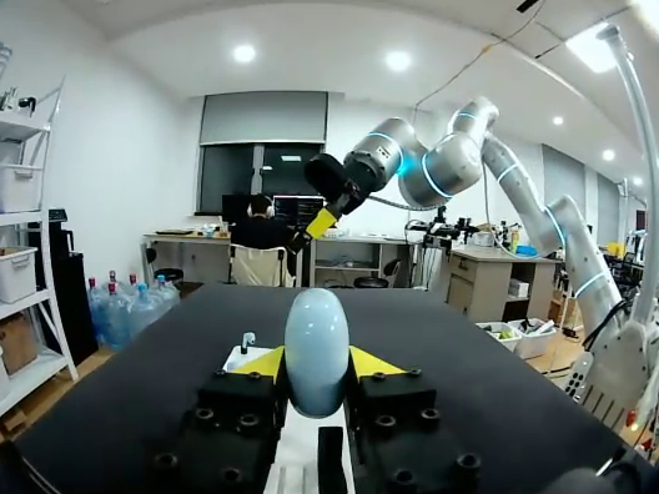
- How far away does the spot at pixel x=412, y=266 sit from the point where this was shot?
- It's about 106.3in away.
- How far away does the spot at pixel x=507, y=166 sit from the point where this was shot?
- It's about 23.2in away.
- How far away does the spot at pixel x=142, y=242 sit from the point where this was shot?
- It's about 87.5in away.
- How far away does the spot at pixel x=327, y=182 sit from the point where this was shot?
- It's about 17.2in away.
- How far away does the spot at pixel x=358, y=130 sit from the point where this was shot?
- It's about 114.4in away.
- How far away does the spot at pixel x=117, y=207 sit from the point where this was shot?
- It's about 70.9in away.
